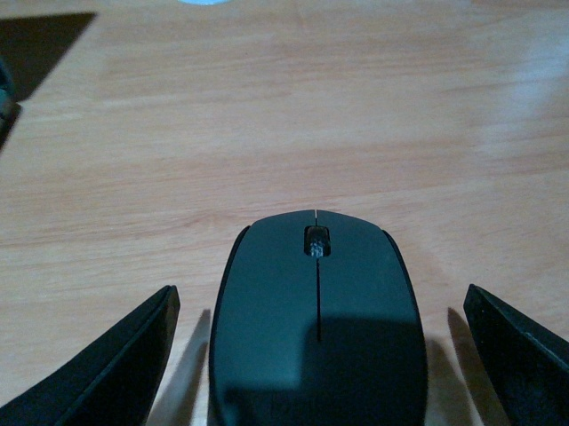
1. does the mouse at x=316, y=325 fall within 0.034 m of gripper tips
yes
